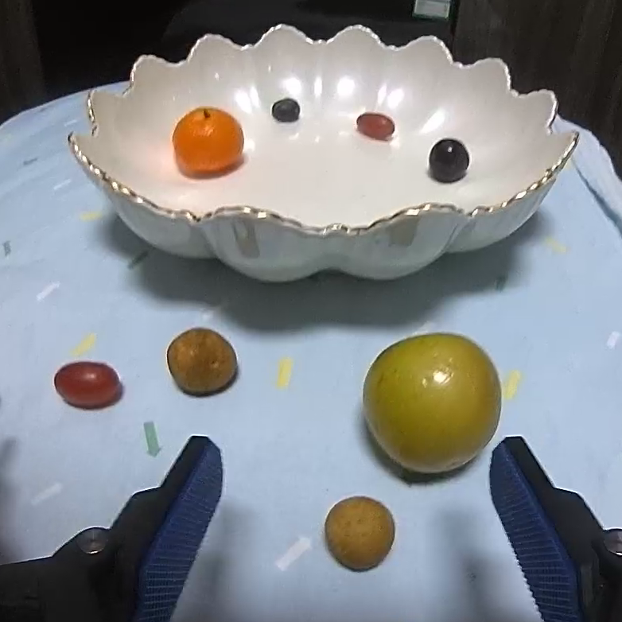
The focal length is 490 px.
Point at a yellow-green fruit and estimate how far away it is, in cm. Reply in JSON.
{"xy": [429, 395], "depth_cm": 14.7}
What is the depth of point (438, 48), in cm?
34.1
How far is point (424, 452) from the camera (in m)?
0.150
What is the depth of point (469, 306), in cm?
23.2
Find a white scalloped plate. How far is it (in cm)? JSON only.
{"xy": [315, 194], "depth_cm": 28.4}
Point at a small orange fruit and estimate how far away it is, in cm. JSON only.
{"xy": [204, 137], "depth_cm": 27.7}
